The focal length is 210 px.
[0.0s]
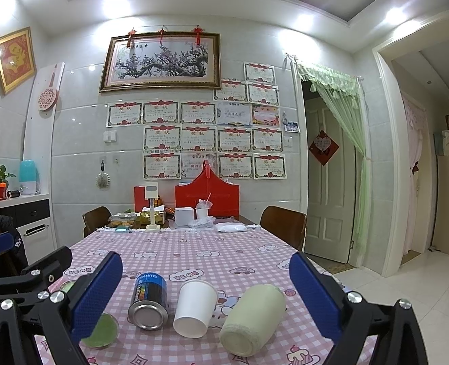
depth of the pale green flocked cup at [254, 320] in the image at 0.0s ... 23 cm
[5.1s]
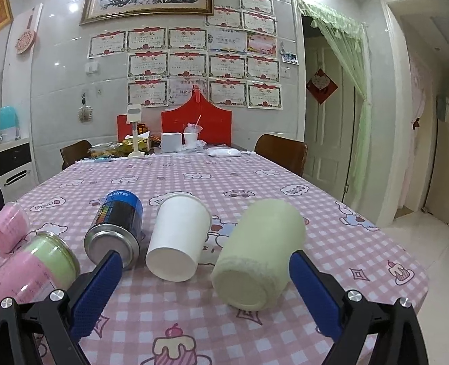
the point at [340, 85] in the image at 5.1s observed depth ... 181 cm
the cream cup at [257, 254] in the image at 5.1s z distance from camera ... 16 cm
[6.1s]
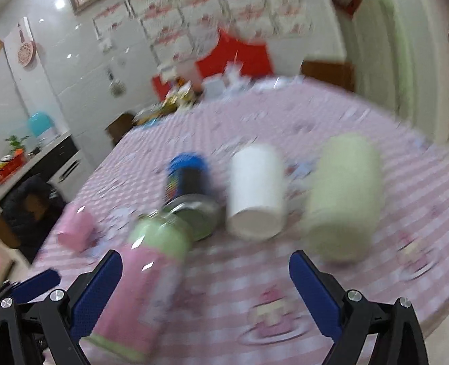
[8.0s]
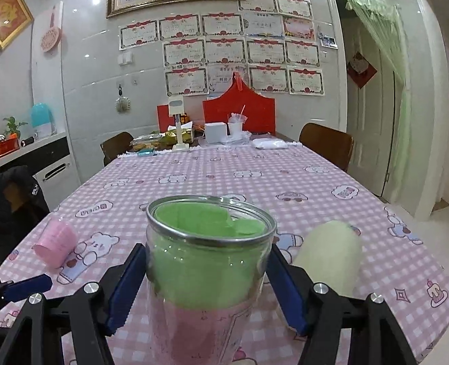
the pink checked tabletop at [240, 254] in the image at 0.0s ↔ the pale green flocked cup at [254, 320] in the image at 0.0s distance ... 43 cm
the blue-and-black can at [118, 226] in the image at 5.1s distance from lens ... 19 cm
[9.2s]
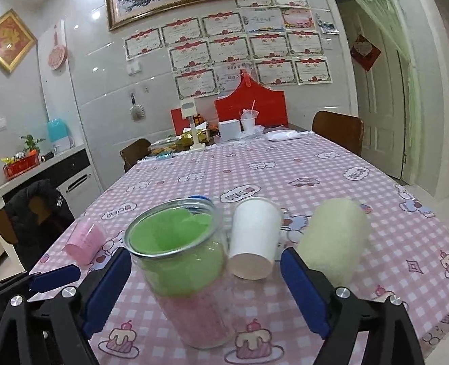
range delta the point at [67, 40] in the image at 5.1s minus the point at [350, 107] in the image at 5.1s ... -89 cm
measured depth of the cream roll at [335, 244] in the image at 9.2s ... 17 cm
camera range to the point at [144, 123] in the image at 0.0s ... 140 cm
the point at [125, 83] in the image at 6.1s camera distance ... 116 cm
